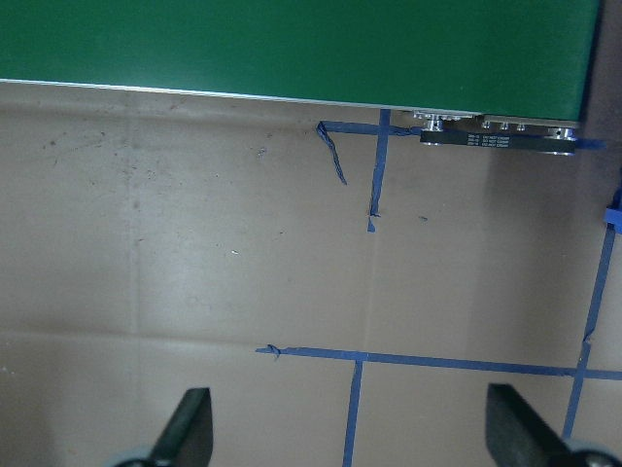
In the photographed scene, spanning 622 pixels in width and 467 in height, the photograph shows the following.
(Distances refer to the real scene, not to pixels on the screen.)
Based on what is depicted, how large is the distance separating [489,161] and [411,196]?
8.2 cm

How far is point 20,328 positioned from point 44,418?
4.45 inches

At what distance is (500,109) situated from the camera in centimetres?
36.2

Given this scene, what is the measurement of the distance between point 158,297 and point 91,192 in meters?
0.128

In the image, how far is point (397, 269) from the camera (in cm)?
46.9

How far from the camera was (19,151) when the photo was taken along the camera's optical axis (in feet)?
1.496

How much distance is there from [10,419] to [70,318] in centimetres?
15.5

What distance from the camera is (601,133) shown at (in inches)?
17.08

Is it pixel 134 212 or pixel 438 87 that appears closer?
pixel 438 87

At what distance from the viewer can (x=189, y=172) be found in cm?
45.5

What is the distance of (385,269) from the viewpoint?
46.9 cm

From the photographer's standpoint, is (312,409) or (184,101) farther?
(312,409)

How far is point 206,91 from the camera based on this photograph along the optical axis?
36.7 centimetres

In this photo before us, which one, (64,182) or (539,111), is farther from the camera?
(64,182)

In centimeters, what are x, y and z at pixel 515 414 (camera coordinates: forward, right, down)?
(12.4, 5.6, 5.0)

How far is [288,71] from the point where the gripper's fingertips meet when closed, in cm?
27.8

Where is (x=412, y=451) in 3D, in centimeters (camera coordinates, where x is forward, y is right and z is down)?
(51.3, 11.3, 24.8)

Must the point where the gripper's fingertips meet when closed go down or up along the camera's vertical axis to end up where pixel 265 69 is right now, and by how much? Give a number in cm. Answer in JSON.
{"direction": "up", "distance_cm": 18.9}

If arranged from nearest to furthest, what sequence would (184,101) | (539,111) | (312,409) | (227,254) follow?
(539,111)
(184,101)
(227,254)
(312,409)

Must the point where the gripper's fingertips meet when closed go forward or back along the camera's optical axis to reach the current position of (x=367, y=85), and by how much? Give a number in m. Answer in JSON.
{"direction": "forward", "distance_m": 0.203}

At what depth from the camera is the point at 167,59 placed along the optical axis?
0.365 metres

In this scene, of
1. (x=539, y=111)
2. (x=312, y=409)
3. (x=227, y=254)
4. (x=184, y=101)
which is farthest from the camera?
(x=312, y=409)

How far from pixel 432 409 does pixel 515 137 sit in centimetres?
30.4

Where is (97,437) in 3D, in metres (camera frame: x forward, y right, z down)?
(0.524, -0.250, 0.237)

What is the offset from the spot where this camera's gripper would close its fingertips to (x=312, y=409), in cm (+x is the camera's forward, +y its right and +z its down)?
(34.6, -1.2, 13.9)

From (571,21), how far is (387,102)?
0.509 feet

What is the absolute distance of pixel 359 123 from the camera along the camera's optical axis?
1.442ft
